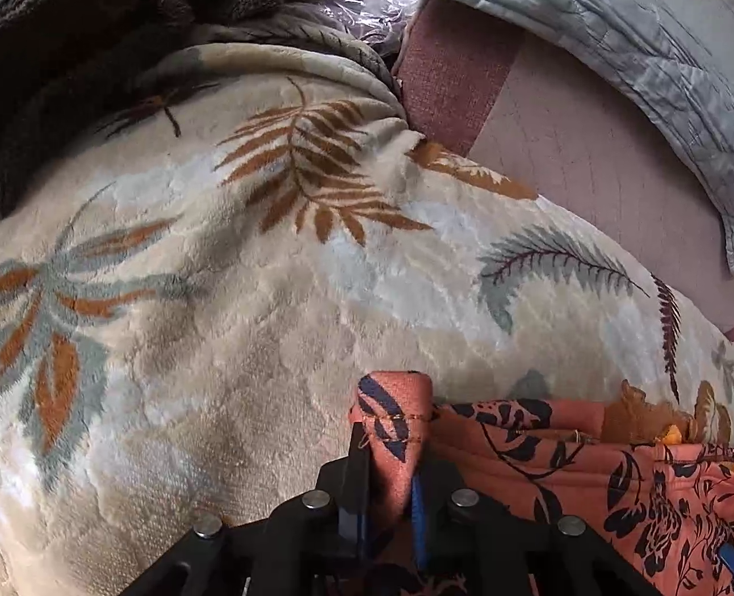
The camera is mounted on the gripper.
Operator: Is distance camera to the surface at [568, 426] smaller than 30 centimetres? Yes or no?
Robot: Yes
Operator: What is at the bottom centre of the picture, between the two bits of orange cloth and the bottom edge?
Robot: It is your black gripper, with its jaws closed on the cloth.
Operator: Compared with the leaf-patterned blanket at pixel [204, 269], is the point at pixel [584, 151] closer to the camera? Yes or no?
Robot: No
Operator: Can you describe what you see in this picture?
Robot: A gripper is holding a piece of orange fabric with a dark floral print over a cream blanket decorated with leaves, with pink and grey fabrics behind it.
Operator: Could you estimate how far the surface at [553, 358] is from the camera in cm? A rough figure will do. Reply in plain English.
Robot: Along the camera's viewing axis, the surface at [553, 358] is 20 centimetres out.
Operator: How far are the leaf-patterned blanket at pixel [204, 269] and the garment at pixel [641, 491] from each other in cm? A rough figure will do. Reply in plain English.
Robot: Taking depth into account, the leaf-patterned blanket at pixel [204, 269] and the garment at pixel [641, 491] are 26 centimetres apart.
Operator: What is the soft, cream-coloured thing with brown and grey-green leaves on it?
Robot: A plush blanket
